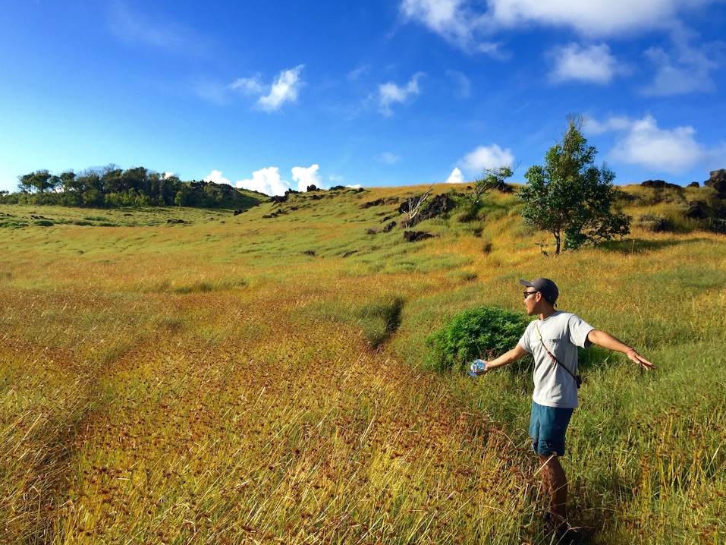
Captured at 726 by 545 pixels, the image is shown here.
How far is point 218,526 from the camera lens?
2.97m

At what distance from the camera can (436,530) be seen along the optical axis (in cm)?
312

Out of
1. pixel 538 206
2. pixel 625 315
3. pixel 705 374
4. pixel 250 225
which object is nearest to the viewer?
pixel 705 374

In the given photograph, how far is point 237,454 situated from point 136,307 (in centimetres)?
1027

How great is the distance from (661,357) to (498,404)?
10.7 feet

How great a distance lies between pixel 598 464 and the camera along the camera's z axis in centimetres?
472

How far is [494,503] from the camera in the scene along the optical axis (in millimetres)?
3564

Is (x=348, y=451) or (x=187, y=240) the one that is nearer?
(x=348, y=451)

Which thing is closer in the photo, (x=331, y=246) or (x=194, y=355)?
(x=194, y=355)

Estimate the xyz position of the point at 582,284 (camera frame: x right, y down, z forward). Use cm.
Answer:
(703, 38, 1342)

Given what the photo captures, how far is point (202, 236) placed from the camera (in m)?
46.5

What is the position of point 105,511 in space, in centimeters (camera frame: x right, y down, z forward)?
(-200, 185, 335)

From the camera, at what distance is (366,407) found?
5546 millimetres

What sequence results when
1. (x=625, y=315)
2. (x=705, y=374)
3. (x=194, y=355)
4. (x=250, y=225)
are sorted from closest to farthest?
1. (x=705, y=374)
2. (x=194, y=355)
3. (x=625, y=315)
4. (x=250, y=225)

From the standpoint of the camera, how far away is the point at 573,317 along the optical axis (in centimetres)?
394

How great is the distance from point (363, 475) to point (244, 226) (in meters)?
51.0

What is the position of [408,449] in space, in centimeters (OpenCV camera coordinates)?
(45, 175, 419)

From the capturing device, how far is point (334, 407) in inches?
204

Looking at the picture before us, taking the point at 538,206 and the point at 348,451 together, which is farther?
the point at 538,206

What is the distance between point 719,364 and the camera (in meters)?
6.30

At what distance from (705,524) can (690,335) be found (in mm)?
5992

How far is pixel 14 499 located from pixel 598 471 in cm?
545

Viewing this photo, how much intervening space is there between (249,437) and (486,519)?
7.90 ft
